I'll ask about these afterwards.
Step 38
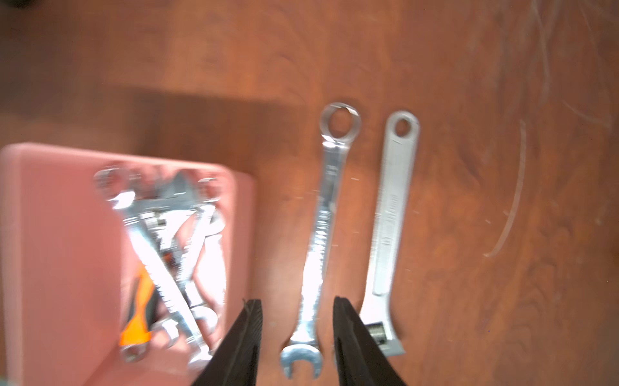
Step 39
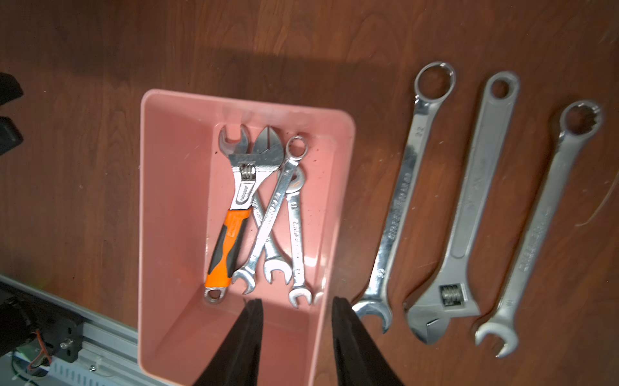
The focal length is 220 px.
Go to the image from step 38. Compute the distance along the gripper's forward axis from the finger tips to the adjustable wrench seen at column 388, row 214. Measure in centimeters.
10.6 centimeters forward.
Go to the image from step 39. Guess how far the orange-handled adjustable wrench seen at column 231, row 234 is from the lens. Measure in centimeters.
Roughly 23.8 centimeters.
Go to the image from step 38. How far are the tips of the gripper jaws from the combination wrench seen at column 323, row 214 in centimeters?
It measures 11.7 centimeters.
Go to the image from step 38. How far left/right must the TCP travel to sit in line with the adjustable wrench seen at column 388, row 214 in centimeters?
Maybe 7.7 centimeters to the right.
